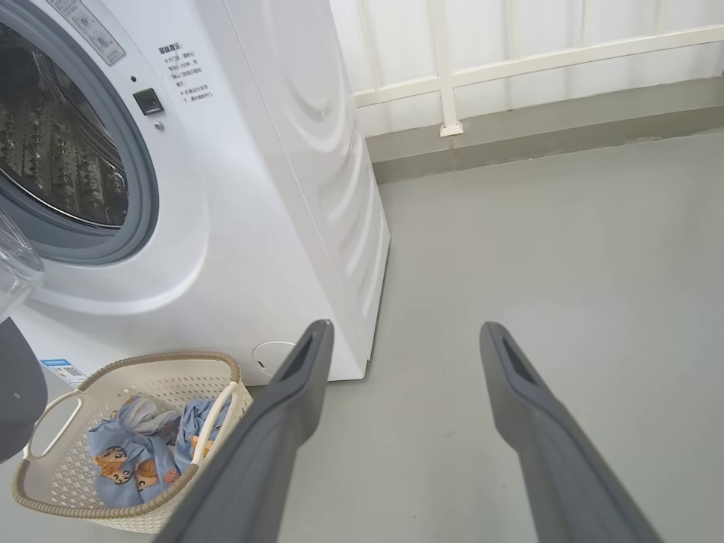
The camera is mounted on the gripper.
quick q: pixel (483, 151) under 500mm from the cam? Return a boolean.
False
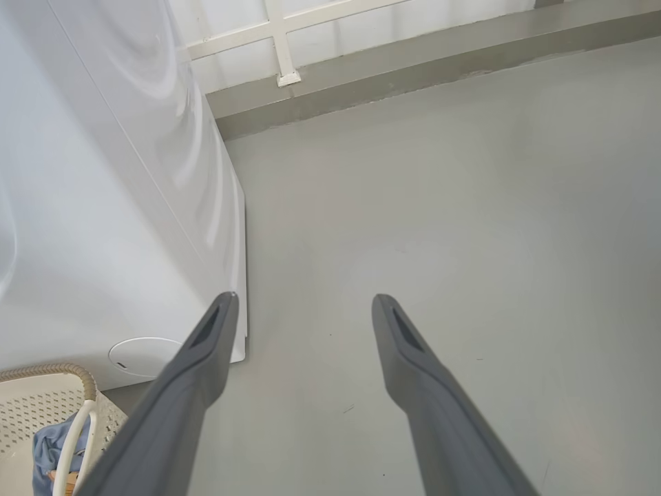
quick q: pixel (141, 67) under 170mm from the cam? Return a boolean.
False
